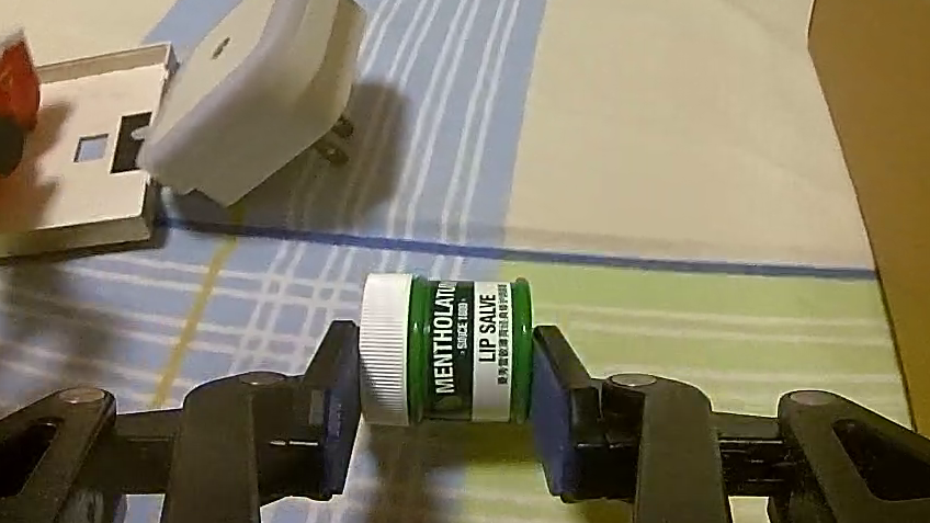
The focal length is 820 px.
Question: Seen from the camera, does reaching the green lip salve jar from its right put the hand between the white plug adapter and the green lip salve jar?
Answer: no

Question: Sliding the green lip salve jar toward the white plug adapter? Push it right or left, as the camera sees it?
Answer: left

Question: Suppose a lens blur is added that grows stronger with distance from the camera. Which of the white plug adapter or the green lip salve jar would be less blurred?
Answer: the green lip salve jar

